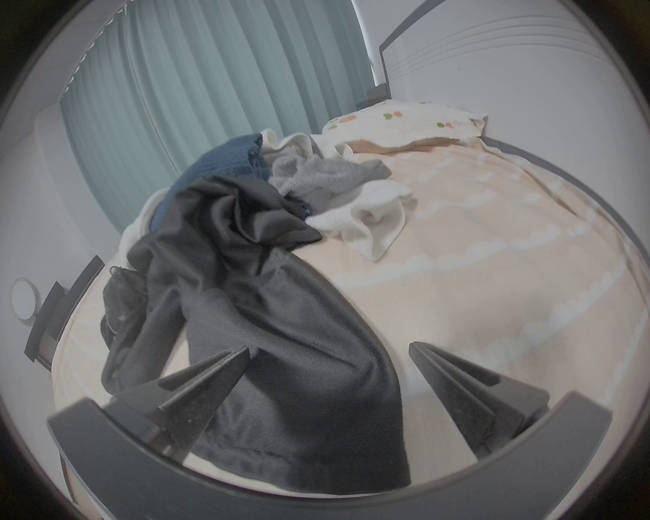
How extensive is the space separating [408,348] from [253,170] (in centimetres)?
20.6

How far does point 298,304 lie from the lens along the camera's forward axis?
0.12 metres

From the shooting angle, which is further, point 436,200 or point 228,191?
point 436,200

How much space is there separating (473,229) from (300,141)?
22.9cm

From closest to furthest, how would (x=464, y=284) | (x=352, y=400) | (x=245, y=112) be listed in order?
(x=352, y=400), (x=464, y=284), (x=245, y=112)

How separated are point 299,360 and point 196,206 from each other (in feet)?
0.47

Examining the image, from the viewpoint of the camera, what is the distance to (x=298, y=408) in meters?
0.07

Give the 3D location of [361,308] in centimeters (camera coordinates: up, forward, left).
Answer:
(-3.2, 11.3, -2.5)

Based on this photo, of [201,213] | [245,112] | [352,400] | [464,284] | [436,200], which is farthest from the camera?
[245,112]

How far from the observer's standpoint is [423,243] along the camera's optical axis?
5.47 inches

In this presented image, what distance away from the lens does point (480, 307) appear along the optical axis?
0.283 ft

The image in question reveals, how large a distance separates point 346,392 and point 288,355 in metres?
0.04

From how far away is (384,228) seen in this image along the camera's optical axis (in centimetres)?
15.0

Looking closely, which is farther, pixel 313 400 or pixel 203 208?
pixel 203 208

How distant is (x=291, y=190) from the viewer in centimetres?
16.4

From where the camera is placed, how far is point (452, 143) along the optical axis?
12.07 inches

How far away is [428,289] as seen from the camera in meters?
0.11

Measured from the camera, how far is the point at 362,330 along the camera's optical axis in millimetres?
94

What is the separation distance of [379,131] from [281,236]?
0.34 meters

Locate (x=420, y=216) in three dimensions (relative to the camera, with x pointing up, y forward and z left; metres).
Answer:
(0.045, 0.164, -0.099)

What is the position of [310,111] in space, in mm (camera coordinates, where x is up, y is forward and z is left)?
(1045, 1006, 100)

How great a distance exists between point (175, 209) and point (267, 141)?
124 mm

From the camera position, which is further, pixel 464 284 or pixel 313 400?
pixel 464 284
